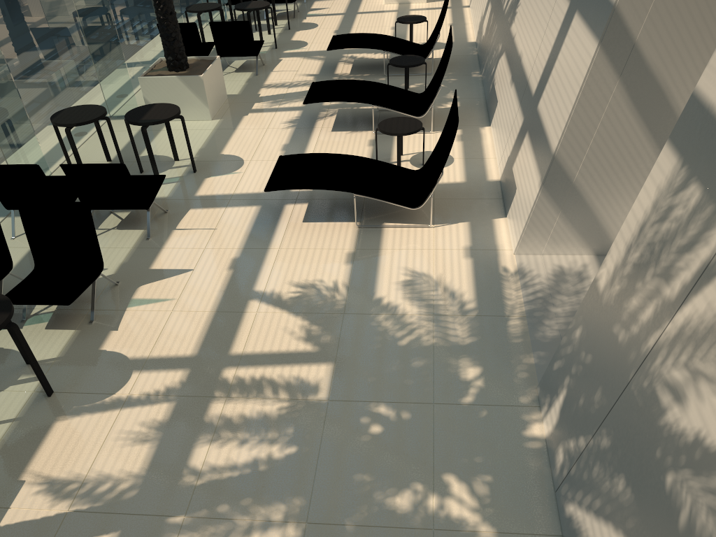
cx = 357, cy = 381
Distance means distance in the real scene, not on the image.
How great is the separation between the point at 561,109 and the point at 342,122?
437cm

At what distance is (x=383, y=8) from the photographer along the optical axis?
46.6 ft

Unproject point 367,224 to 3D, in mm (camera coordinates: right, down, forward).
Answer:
(105, -1754, 6804)

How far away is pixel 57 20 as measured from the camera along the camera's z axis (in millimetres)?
8286

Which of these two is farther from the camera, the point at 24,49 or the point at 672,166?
the point at 24,49

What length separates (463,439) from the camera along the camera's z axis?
4.43 m

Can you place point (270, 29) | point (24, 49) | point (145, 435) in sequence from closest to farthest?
1. point (145, 435)
2. point (24, 49)
3. point (270, 29)

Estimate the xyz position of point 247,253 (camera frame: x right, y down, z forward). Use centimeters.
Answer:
(-117, -137, 648)

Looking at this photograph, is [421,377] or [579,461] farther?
[421,377]

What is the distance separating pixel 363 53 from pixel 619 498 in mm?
10965

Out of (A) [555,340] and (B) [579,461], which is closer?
(B) [579,461]

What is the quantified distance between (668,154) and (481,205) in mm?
3722

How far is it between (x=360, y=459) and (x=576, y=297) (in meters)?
2.72

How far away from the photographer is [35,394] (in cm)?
502

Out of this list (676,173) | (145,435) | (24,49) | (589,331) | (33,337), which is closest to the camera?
(676,173)

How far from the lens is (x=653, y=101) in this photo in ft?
16.7

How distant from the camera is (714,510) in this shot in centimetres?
245

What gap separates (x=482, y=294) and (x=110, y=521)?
3.72 meters

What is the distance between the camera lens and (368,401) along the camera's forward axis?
4.77m

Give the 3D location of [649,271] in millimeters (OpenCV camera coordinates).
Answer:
(1596, -605, 3341)

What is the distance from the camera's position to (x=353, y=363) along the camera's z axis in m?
5.10

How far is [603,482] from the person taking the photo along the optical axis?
3.41 m

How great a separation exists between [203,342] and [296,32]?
1042 centimetres
